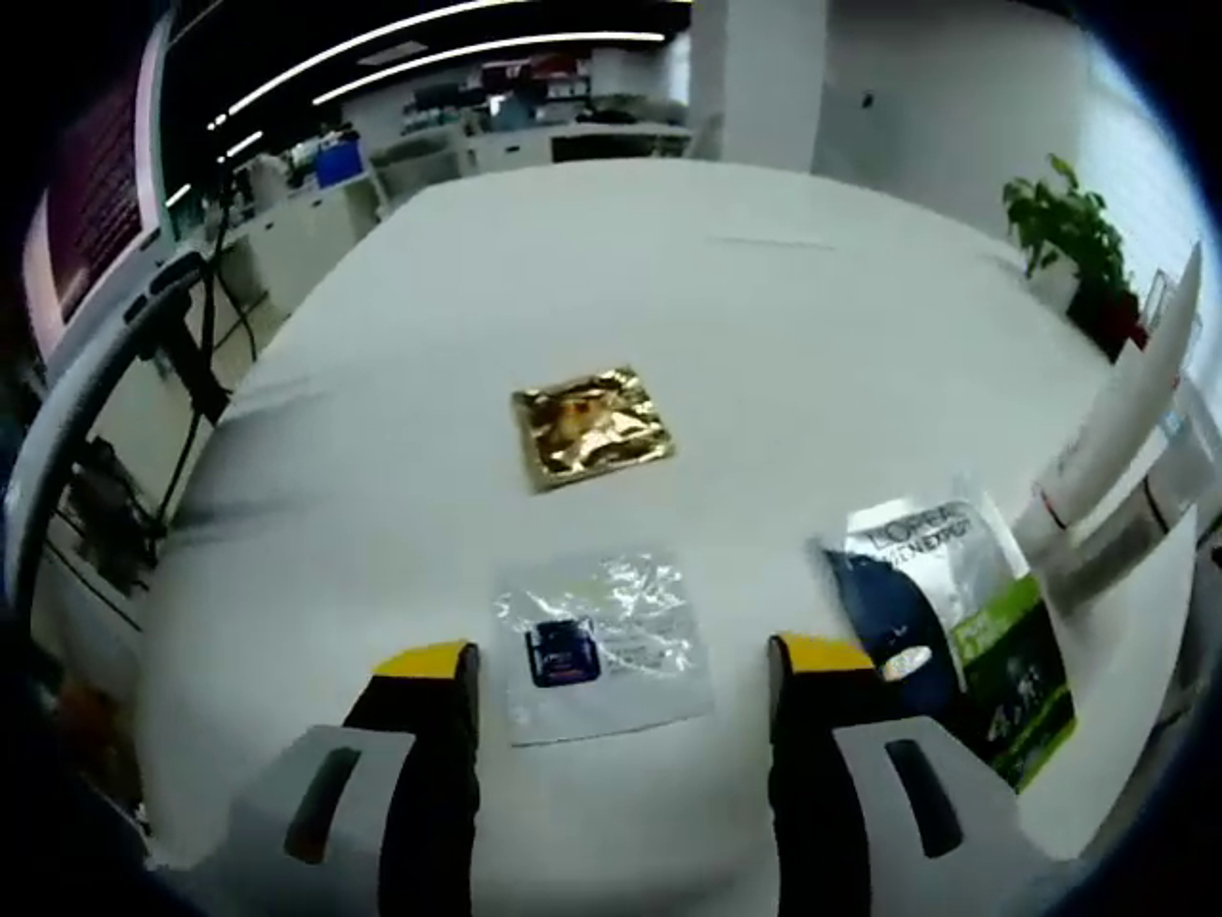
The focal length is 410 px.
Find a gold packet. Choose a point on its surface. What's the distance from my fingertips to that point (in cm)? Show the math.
Where the fingertips would meet: pixel (611, 612), depth ~ 12.4 cm
Gold packet: pixel (592, 425), depth ~ 18.5 cm
Forward = object depth - fingertip depth = 18.5 - 12.4 = 6.1 cm
Right of the fingertips ~ -1.0 cm
Down from the fingertips ~ -6.5 cm
Distance = sqrt(forward**2 + right**2 + down**2) = sqrt(6.1**2 + (-1.0)**2 + (-6.5)**2) = 9.0 cm
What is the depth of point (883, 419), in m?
0.187
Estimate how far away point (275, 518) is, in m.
0.151
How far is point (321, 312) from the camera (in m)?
0.299
